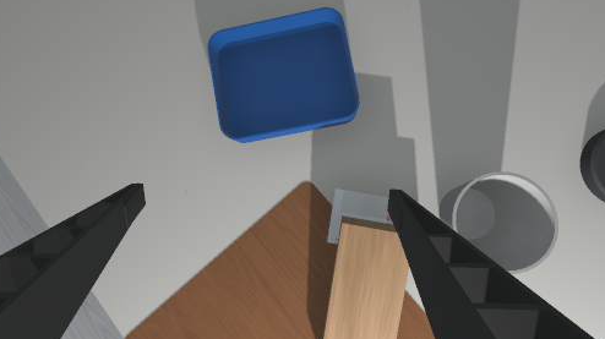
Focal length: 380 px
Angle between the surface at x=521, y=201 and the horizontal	82 degrees
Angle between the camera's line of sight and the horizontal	85 degrees
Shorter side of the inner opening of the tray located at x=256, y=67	5.0 inches
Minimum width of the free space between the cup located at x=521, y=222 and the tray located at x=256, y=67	5.1 inches
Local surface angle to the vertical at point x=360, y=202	90 degrees
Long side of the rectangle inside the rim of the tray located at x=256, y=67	6.2 inches
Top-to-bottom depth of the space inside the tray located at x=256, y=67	1.4 inches
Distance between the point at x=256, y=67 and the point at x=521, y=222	13.2 inches
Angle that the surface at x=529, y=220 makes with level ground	82 degrees
